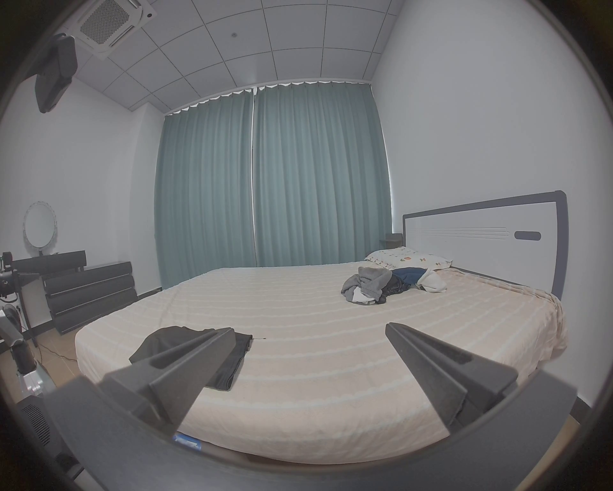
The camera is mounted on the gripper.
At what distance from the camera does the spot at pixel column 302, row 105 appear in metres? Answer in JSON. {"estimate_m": 1.81}
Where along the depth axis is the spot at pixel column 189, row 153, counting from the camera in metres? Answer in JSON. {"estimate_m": 1.87}
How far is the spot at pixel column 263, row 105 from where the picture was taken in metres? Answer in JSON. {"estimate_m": 1.80}
